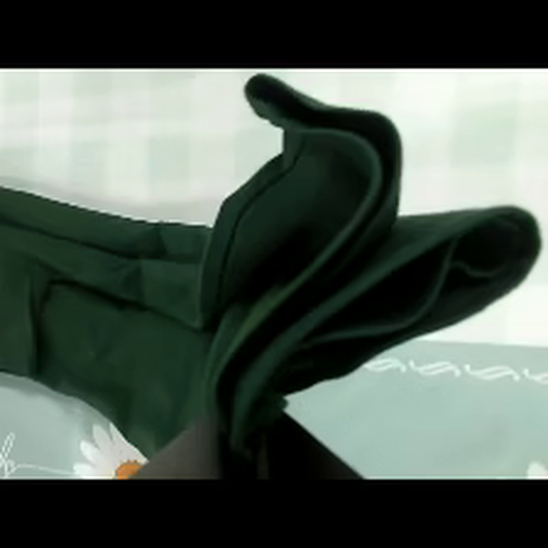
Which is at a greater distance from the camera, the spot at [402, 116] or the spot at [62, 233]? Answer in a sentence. Between the spot at [402, 116] and the spot at [62, 233], the more distant from the lens is the spot at [62, 233].
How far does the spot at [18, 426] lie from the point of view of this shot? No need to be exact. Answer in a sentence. From the viewpoint of this photo, the spot at [18, 426] is 0.50 metres away.
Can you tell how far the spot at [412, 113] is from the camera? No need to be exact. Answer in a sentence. The spot at [412, 113] has a depth from the camera of 0.39 metres.
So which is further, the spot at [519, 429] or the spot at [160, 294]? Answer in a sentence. Of the spot at [519, 429] and the spot at [160, 294], the more distant from the viewpoint is the spot at [160, 294].
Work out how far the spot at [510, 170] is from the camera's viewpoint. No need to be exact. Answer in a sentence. From the lens, the spot at [510, 170] is about 0.37 metres away.
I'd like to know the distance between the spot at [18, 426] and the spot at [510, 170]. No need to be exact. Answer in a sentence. The direct distance between the spot at [18, 426] and the spot at [510, 170] works out to 0.44 metres.
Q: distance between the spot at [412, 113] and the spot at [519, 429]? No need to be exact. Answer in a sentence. Taking depth into account, the spot at [412, 113] and the spot at [519, 429] are 0.22 metres apart.
